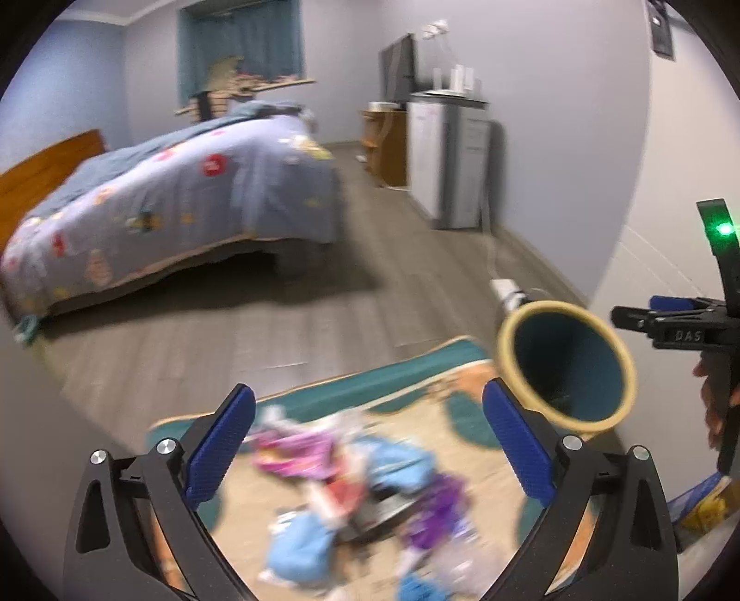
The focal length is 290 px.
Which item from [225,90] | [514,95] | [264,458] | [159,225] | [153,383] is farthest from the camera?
[225,90]

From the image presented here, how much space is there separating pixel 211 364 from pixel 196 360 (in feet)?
0.192

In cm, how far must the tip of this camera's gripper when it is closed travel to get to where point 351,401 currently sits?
22.5

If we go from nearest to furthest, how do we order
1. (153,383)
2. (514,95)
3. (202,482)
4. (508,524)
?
(202,482), (508,524), (153,383), (514,95)

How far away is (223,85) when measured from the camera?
209.6 centimetres

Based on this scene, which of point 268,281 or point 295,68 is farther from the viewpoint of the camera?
point 295,68

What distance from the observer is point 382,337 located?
29.19 inches

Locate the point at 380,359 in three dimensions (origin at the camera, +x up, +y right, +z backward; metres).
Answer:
(-0.133, 0.024, -0.686)

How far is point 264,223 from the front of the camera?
2.397ft

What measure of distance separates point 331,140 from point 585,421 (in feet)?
10.840

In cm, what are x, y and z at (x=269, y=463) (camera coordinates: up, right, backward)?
(-17.8, -11.5, -27.2)

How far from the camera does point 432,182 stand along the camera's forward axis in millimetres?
1104

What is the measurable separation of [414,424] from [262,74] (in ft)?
11.189

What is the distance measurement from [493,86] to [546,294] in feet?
2.901

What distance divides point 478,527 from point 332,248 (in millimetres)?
1026

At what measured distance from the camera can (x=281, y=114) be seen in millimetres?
855

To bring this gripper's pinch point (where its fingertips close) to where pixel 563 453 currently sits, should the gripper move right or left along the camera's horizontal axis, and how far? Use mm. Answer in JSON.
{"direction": "right", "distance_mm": 55}

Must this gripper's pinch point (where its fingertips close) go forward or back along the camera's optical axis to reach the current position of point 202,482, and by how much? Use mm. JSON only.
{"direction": "back", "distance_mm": 70}

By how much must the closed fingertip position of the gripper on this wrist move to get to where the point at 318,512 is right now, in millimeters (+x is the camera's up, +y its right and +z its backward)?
(-167, -50, -90)

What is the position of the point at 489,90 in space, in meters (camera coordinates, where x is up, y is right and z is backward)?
(0.918, 0.507, -0.879)

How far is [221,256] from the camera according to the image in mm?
819

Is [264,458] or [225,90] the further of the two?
[225,90]

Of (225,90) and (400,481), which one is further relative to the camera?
(225,90)

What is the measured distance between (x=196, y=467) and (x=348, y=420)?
0.850 feet

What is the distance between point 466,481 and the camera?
261 millimetres

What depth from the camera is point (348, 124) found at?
8.925 ft

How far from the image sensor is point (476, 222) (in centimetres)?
119.4
